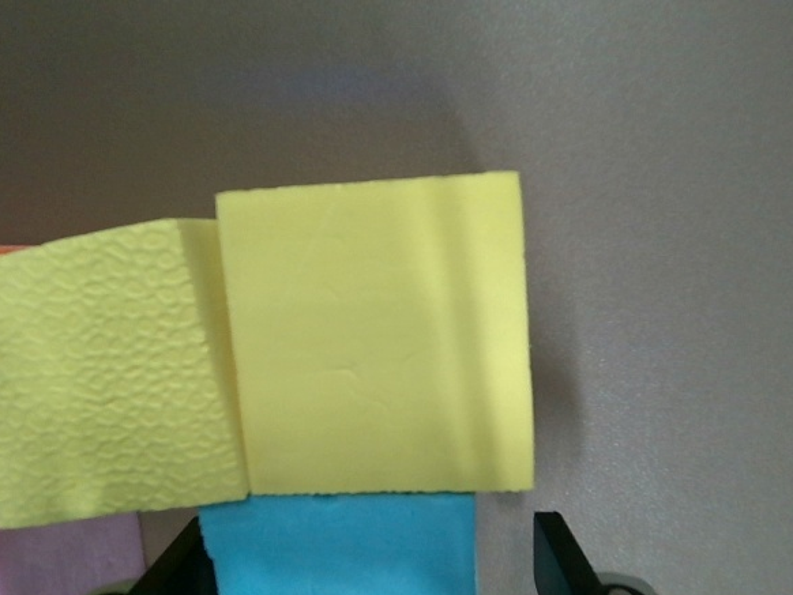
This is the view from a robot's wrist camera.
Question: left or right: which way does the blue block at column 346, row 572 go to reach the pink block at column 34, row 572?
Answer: left

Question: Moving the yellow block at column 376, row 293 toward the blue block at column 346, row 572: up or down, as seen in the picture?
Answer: down

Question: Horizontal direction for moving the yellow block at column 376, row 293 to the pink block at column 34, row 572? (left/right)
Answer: left

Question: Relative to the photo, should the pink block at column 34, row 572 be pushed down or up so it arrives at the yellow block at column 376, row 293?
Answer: up

